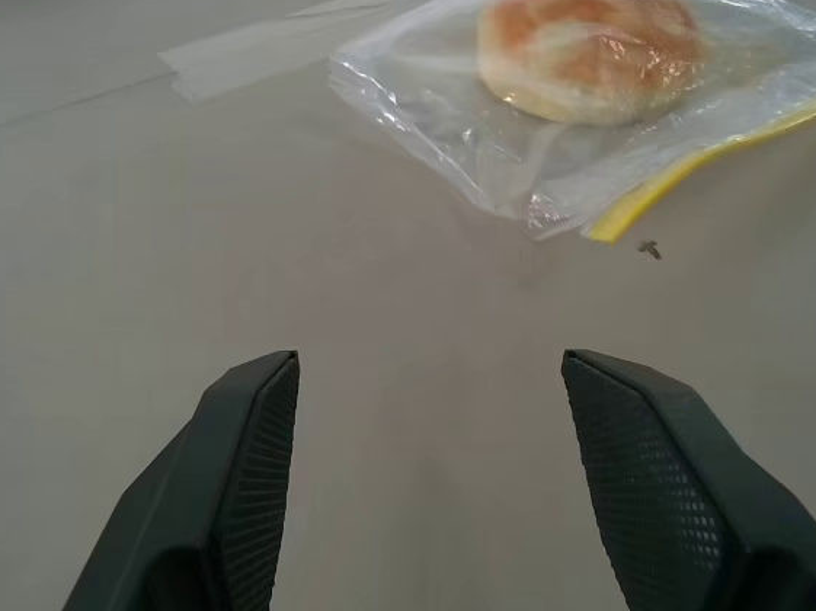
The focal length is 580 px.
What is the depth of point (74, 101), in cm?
24.6
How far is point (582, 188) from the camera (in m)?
0.20
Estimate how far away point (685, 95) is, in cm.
20.8
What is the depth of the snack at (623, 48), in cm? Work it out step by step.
Real span ≈ 8.4 cm
Edges: (479, 48), (701, 48)
Apparent span = 701 - 479 = 222 px
Depth = focal length × real span / apparent span = 580 × 8.4 / 222 = 21.9 cm
